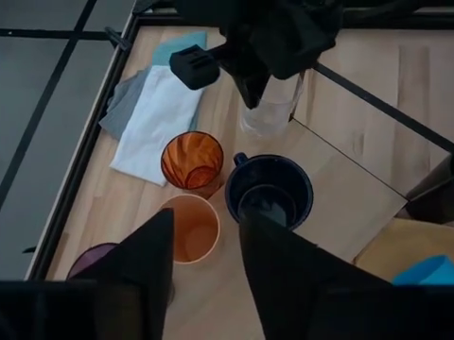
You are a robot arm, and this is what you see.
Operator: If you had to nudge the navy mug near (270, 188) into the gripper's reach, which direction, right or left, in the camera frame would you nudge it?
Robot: left
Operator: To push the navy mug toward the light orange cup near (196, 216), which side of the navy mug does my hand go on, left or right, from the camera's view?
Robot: right
